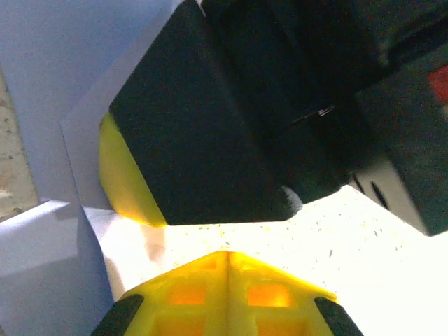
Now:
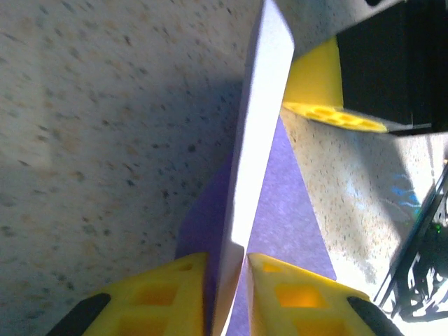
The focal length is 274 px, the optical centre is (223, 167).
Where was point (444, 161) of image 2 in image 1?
out of view
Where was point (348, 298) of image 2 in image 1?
on the gripper
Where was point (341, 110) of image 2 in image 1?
moved
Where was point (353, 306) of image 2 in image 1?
on the gripper
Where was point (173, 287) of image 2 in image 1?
on the gripper
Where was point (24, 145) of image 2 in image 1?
out of view
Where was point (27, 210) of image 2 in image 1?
out of view
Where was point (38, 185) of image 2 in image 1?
out of view
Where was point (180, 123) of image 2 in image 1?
hidden
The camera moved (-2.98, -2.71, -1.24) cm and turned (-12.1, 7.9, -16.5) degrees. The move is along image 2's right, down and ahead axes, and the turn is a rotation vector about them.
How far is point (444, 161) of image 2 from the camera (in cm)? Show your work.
Same point in image 1: out of view, so can't triangulate
Depth by eye ≈ 45.0 cm
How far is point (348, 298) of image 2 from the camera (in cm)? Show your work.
Same point in image 1: it moves with the camera, so can't triangulate
Depth by eye ≈ 6.3 cm
